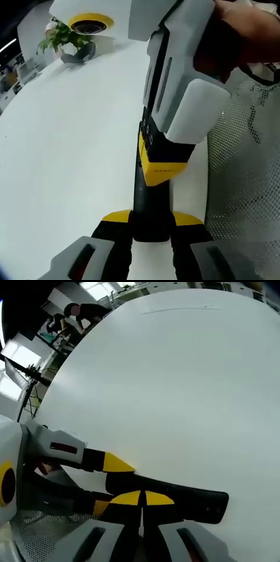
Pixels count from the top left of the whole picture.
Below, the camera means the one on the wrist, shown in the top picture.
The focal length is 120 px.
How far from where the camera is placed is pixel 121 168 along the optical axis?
153 millimetres

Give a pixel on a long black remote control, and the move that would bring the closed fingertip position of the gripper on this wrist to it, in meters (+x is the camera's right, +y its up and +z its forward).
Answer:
(148, 198), offset (-0.002, -0.002, -0.001)

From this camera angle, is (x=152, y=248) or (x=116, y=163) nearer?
(x=152, y=248)

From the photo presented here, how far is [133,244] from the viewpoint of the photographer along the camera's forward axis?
0.326ft

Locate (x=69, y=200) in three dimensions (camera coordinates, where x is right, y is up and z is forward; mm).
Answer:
(-98, -78, 131)

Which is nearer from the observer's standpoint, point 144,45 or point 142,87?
point 142,87

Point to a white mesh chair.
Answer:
[269, 186]

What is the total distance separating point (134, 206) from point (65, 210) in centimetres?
9.9

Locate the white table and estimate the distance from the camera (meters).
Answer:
[59,146], 0.183 meters

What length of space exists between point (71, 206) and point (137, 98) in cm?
21.3

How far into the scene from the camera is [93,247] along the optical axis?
4.7cm

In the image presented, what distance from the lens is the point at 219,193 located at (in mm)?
115

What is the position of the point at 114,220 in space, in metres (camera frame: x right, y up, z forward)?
(-0.021, -0.060, 0.078)

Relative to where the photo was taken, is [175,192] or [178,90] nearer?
[178,90]

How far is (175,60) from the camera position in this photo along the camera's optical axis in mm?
38

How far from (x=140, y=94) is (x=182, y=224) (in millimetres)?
226

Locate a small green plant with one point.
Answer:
(64, 39)

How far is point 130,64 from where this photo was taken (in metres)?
0.341

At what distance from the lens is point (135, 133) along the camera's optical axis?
18.2cm

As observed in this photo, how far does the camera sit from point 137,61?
1.166 feet
